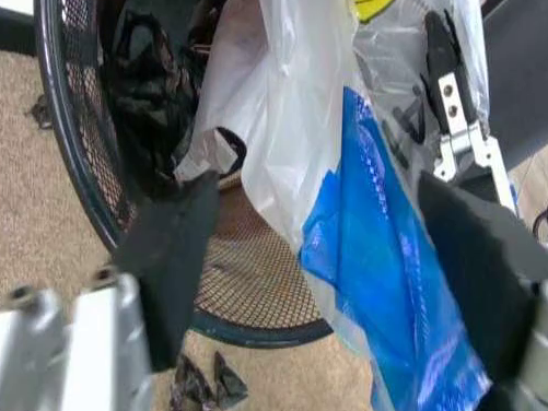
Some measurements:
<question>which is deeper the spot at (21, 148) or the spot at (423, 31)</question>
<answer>the spot at (21, 148)</answer>
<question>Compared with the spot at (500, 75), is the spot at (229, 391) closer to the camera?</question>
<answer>yes</answer>
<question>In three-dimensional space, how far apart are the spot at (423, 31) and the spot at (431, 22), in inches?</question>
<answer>0.3 inches</answer>
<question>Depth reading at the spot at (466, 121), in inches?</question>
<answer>8.3 inches</answer>
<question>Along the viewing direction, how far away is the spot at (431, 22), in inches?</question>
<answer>8.5 inches</answer>
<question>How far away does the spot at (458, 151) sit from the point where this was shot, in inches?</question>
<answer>8.2 inches</answer>
